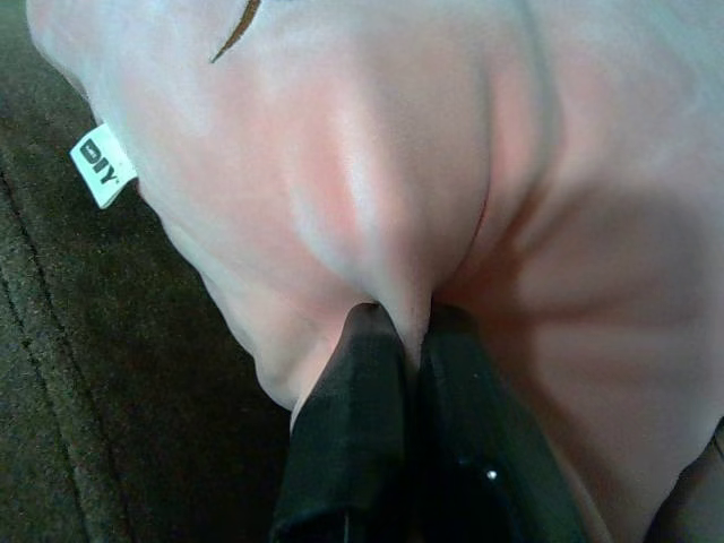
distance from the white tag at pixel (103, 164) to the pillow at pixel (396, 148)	3.7 inches
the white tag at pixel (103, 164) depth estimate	5.1 inches
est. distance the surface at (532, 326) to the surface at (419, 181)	1.8 inches
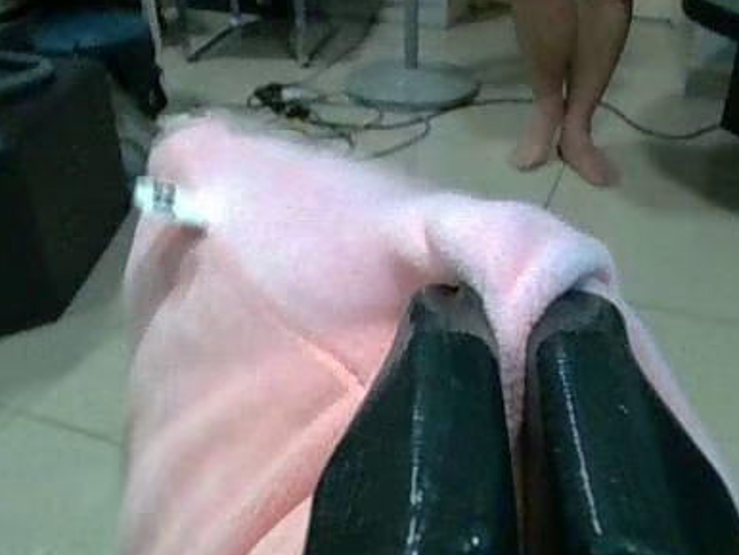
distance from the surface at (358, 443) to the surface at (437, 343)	0.5 inches
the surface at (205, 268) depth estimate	6.3 inches
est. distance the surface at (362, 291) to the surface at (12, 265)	40.7 inches
